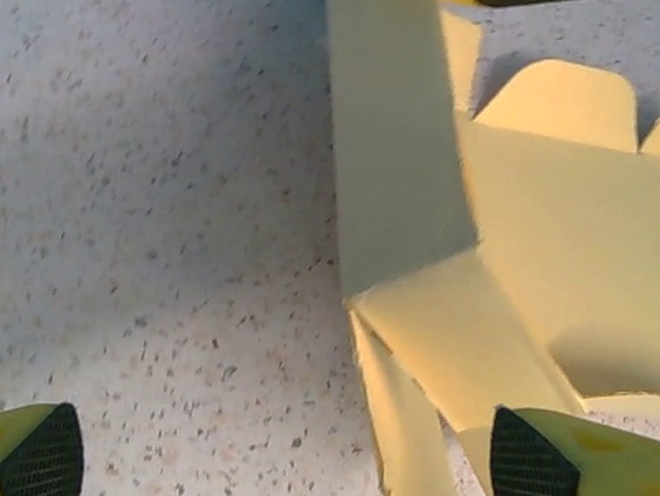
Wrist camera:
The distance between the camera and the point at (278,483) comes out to 9.5 inches.
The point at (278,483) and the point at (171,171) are 5.1 inches apart.
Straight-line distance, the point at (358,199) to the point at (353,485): 5.3 inches.
